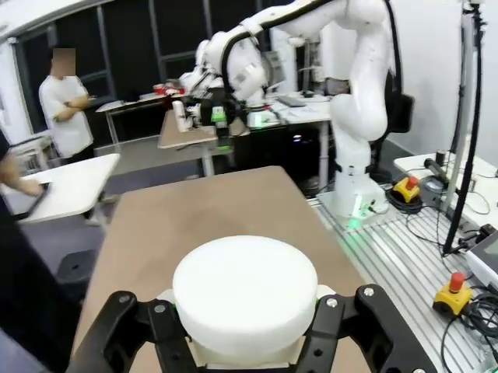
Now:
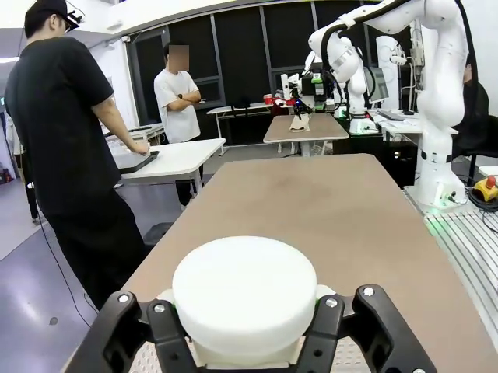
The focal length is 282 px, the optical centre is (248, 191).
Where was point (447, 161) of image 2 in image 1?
[366, 172]
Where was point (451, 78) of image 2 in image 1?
[372, 88]
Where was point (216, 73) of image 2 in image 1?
[104, 67]
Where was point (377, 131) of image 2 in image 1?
[277, 123]
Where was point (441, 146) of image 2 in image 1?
[359, 158]
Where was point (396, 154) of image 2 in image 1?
[296, 137]
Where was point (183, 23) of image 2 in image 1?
[69, 18]
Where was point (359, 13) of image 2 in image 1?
[266, 17]
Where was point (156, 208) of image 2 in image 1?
[59, 227]
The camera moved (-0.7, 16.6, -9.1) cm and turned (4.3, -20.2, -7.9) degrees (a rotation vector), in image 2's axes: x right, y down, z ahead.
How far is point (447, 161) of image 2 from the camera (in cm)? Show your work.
In image 1: (366, 172)
Lens distortion: too large to triangulate
Depth by eye ≈ 76.6 cm
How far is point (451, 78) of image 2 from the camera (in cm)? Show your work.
In image 1: (372, 88)
Lens distortion: too large to triangulate
Depth by eye ≈ 64.3 cm
